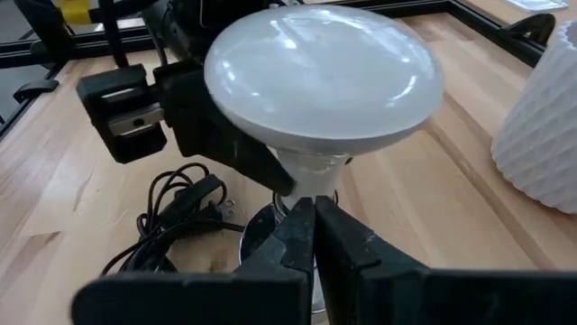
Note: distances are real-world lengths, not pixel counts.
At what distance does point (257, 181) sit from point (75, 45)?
0.554m

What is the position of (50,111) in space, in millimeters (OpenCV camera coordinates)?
(-347, -72, 420)

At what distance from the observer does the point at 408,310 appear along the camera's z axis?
40 mm

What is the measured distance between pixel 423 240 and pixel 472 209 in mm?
59

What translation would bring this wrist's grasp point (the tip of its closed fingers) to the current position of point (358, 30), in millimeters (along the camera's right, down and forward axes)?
(20, -74, 14)

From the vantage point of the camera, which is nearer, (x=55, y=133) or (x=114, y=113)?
(x=114, y=113)

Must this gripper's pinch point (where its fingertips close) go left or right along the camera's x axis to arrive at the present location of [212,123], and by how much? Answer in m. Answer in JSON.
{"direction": "left", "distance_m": 0.053}

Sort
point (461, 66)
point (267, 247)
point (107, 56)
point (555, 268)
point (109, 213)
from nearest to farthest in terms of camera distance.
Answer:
point (267, 247), point (555, 268), point (109, 213), point (461, 66), point (107, 56)

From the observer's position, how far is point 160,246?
0.236 meters

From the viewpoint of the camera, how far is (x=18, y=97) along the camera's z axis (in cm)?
44.4

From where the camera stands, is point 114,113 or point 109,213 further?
point 109,213

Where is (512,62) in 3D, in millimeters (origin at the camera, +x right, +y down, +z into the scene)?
(328, -143, 419)

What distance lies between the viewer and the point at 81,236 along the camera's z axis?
0.876 feet

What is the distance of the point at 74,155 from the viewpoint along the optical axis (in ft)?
1.138

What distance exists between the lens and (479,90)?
14.88 inches

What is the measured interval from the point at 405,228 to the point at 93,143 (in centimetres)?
37.1

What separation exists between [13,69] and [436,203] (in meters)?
0.742

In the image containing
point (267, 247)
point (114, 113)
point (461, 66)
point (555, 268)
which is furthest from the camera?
point (461, 66)

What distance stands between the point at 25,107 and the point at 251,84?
1.647 ft

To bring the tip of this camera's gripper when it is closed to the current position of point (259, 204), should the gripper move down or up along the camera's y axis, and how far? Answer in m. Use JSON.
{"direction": "down", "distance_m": 0.023}

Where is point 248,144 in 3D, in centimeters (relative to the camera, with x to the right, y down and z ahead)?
(-2.1, -0.8, 15.4)

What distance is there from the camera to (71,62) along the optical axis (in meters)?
0.528

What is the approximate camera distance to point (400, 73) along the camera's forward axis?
0.108 metres

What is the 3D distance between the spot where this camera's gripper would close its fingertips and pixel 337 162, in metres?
0.033

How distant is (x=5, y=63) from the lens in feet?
1.668

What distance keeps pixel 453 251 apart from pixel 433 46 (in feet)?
1.211

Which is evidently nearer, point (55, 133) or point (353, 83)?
point (353, 83)
